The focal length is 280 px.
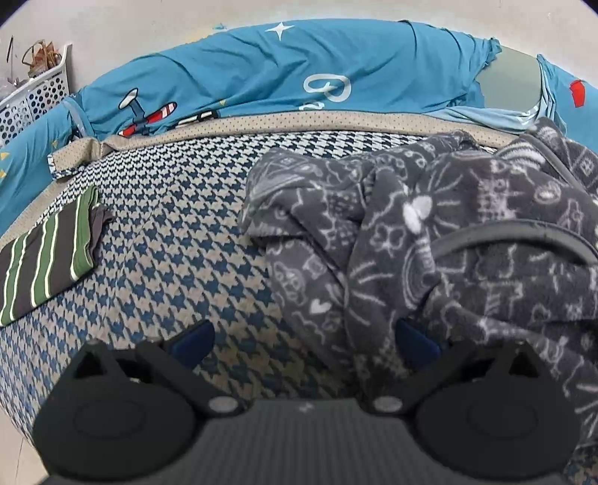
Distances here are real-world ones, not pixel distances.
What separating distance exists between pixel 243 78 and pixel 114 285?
365 mm

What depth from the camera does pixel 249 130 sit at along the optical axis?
15.98 inches

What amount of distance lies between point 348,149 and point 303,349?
0.261 metres

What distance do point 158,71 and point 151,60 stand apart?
1.60 inches

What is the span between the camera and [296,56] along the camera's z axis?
35.0 centimetres

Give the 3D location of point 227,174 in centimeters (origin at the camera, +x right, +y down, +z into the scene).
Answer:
(-9.8, -10.6, 33.4)

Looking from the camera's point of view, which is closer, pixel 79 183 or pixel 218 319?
pixel 218 319

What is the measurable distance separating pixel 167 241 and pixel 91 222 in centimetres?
14.0

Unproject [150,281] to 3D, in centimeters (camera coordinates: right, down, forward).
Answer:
(-14.9, 2.3, 23.8)

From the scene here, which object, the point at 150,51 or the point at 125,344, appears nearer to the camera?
the point at 125,344

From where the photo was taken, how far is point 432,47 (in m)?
0.300

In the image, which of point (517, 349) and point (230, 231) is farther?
point (230, 231)

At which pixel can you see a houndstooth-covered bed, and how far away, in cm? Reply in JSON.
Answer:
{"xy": [178, 238], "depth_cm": 27.2}

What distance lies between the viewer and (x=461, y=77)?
30.7 centimetres

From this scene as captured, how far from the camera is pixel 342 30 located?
0.320 meters

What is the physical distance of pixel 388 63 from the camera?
1.093 feet

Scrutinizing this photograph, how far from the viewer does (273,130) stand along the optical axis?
400 mm

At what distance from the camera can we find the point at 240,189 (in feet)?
1.019
